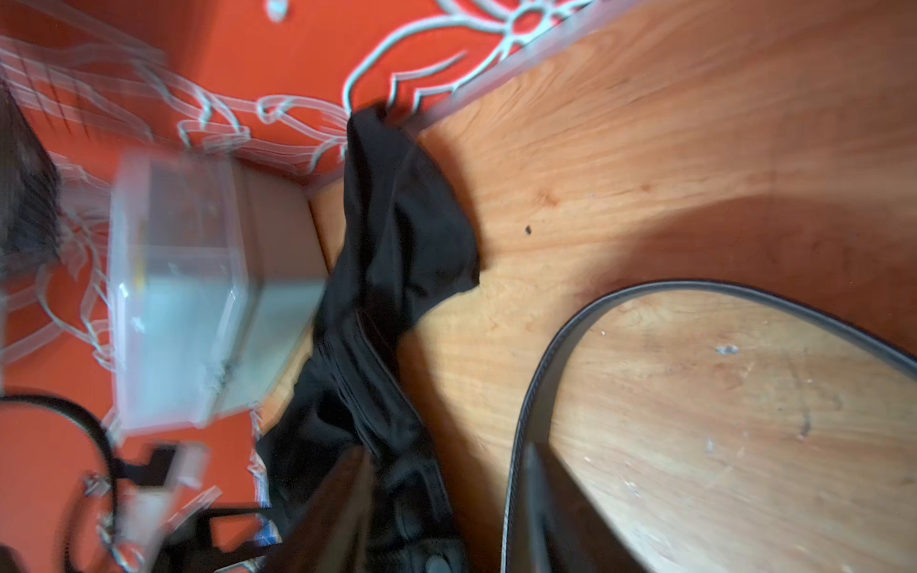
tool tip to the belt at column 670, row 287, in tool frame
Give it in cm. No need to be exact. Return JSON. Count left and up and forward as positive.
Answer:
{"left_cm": -11, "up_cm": 1, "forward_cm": 8}
